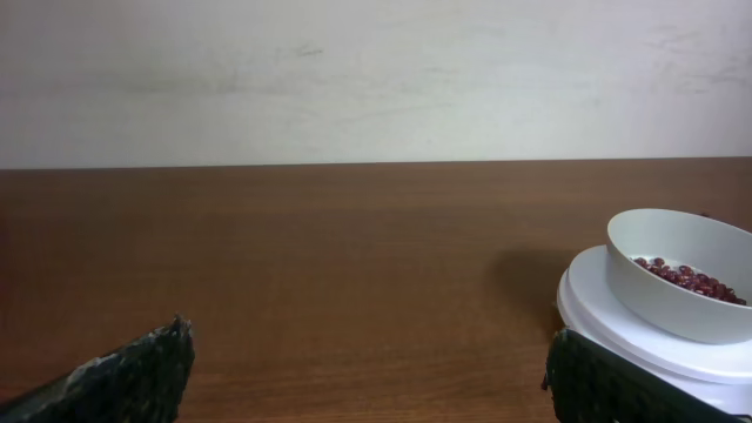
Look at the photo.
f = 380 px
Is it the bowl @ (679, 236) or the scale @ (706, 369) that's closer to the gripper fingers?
The scale.
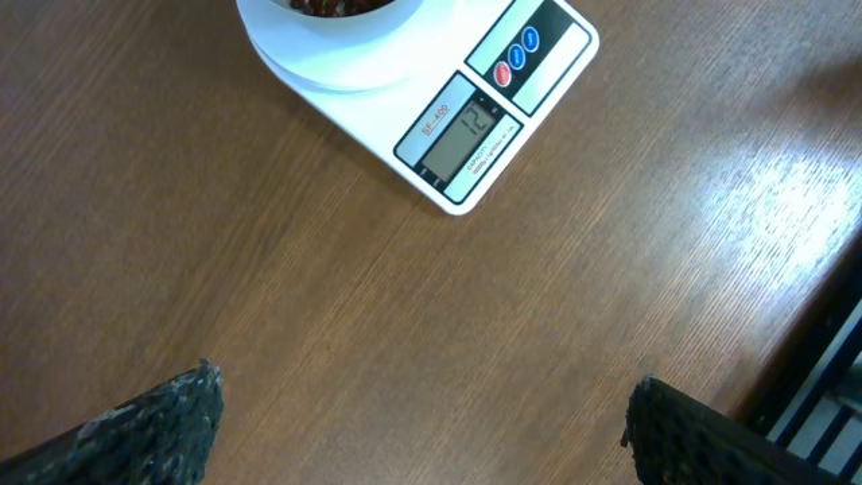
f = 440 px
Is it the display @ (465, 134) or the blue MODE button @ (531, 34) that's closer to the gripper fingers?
The display.
